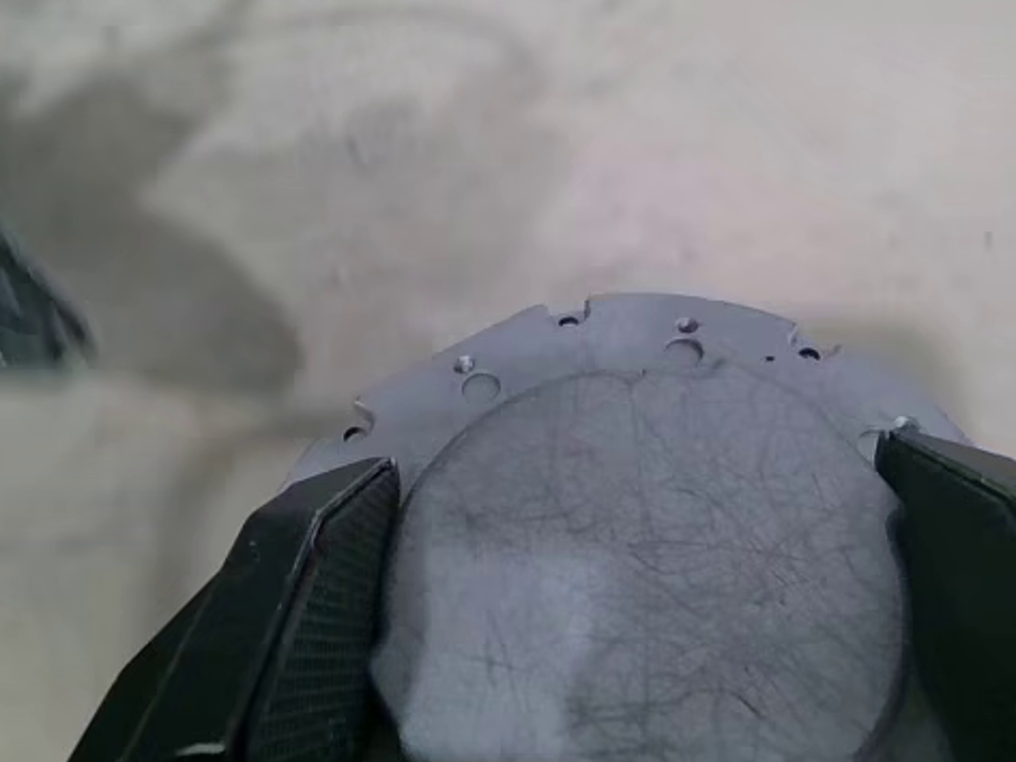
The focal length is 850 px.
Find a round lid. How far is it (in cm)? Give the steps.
Position in the image: (639, 666)
Edge pixels: (381, 650), (902, 600)
Size in the image = √((902 − 381)² + (650 − 600)²) = 523 px
Actual size ≈ 5.4 cm
Depth = focal length × actual size ÷ size in the image = 850 × 5.4 ÷ 523 = 8.8 cm
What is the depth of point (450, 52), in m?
0.226
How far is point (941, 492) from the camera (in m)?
0.088
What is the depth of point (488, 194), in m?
0.193
